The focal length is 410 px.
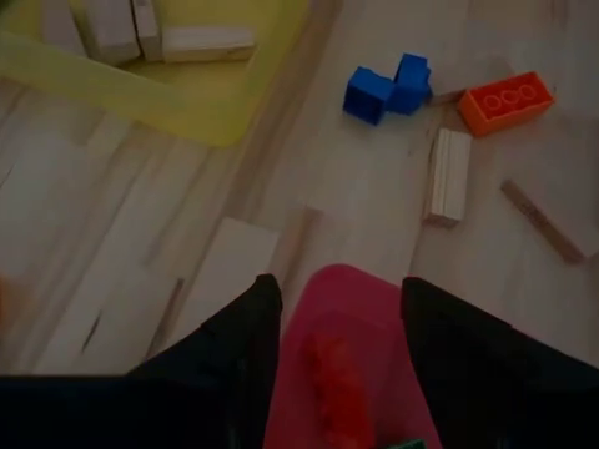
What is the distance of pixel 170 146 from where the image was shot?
1.006 feet

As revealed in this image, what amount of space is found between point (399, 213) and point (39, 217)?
0.25 m

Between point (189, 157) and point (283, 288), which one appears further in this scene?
point (189, 157)

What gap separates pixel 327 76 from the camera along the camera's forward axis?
13.24 inches

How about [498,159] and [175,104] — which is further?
[498,159]

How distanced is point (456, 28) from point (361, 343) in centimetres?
29.4

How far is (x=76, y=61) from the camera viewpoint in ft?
0.85

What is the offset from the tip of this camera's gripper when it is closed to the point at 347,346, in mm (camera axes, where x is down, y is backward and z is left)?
(58, -146, -18)

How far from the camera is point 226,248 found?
27.8 centimetres

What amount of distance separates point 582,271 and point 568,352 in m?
0.06

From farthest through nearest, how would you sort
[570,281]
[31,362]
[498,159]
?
[498,159] → [570,281] → [31,362]

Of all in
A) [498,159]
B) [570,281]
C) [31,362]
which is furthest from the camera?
[498,159]

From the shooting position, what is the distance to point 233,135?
0.30 m

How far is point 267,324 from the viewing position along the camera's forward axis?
8.2 centimetres

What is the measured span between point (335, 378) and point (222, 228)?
0.13 m

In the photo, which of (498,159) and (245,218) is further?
(498,159)

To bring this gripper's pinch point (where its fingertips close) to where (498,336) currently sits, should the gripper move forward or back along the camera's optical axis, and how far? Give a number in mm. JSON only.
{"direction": "back", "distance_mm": 38}

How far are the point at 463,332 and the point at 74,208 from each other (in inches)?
11.24

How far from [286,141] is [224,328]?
252 mm

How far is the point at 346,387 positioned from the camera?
21.9 cm

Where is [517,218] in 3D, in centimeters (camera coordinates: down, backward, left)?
(-0.4, -29.5, -16.2)

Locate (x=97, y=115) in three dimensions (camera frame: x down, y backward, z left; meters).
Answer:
(-0.084, -0.314, 0.156)

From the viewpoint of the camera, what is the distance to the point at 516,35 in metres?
0.36

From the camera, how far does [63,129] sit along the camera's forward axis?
309mm

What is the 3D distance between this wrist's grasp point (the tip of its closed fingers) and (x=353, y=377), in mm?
132

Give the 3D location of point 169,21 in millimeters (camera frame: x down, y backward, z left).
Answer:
(-176, -352, 113)

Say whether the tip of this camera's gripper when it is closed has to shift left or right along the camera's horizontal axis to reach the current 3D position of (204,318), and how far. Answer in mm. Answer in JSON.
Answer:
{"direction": "left", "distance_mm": 74}
